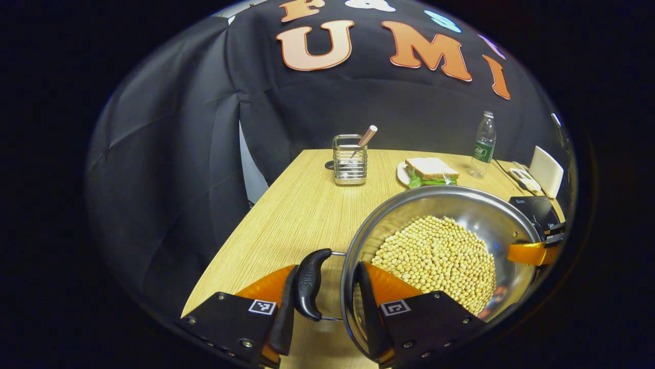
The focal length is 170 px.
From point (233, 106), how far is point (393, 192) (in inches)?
24.62

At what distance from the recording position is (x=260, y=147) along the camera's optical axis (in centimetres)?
60.0

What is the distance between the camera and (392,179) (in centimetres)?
33.8

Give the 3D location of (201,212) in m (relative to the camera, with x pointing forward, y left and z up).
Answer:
(0.425, 0.430, -0.101)

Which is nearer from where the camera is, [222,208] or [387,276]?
[387,276]

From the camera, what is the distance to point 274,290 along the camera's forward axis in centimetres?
8.1

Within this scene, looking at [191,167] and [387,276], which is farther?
[191,167]

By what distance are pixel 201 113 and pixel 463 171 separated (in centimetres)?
84.4

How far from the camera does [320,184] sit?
0.331 metres

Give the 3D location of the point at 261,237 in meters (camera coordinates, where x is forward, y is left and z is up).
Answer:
(0.209, 0.094, -0.084)

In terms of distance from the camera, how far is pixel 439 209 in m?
0.189

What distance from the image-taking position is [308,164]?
0.427m

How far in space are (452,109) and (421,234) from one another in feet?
1.912

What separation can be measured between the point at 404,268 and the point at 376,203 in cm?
14.3

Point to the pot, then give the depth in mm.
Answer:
(440, 246), 155 mm

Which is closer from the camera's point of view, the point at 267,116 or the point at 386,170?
the point at 386,170

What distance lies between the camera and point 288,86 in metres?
0.495

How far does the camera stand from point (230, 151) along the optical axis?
510 millimetres
